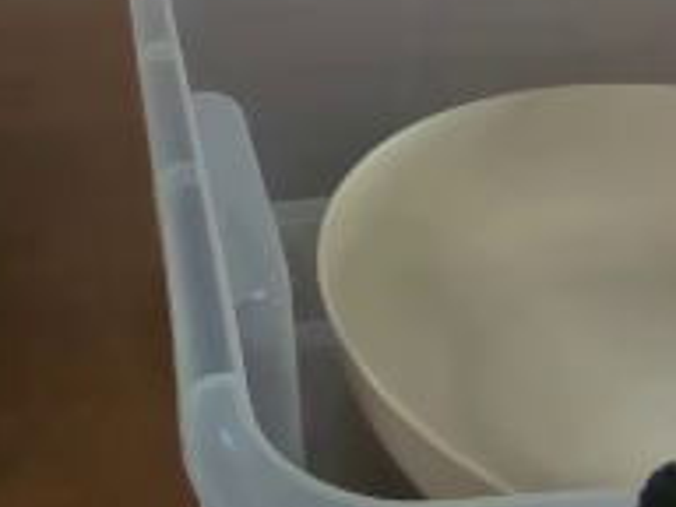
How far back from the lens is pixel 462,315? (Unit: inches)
Somewhere near 14.0in.
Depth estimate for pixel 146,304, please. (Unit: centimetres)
It's about 38.9cm away.
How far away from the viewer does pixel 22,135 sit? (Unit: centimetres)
47.5cm.
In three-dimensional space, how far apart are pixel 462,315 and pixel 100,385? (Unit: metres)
Best guess: 0.112m.
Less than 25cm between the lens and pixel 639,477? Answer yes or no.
no
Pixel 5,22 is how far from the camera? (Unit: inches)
I'd say 22.4in.
